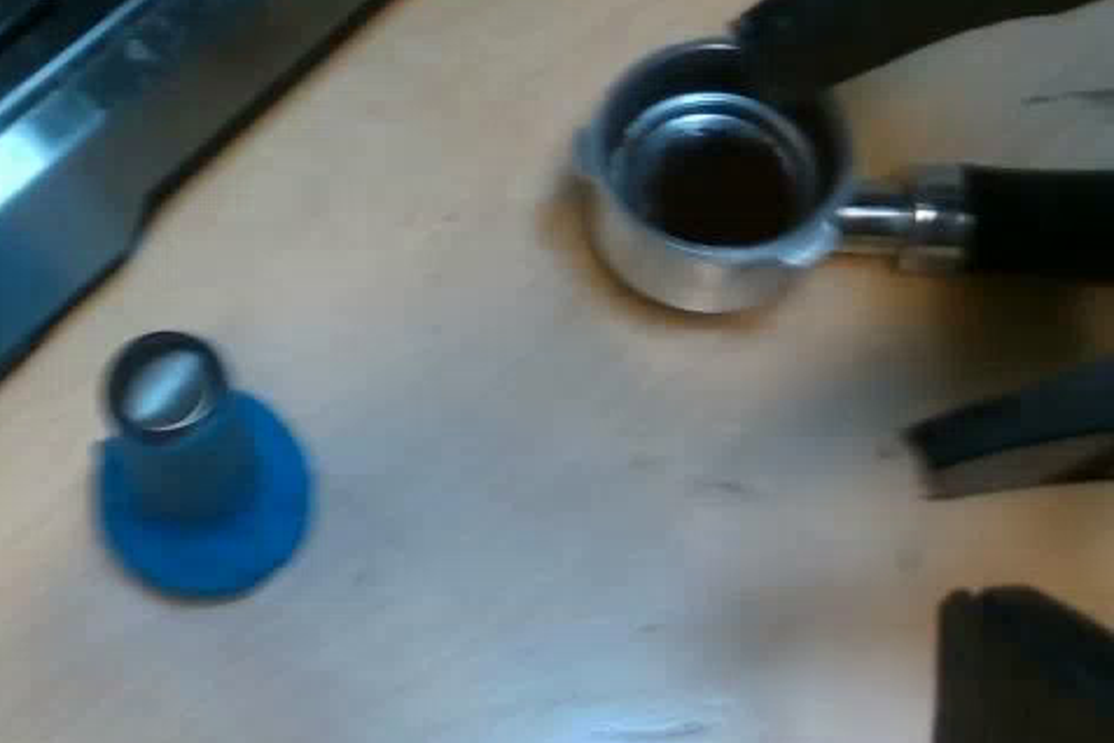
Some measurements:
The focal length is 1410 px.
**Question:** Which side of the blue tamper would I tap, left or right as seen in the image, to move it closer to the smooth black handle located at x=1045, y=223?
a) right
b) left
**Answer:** b) left

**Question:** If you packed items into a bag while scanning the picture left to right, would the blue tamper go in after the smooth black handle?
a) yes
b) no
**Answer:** b) no

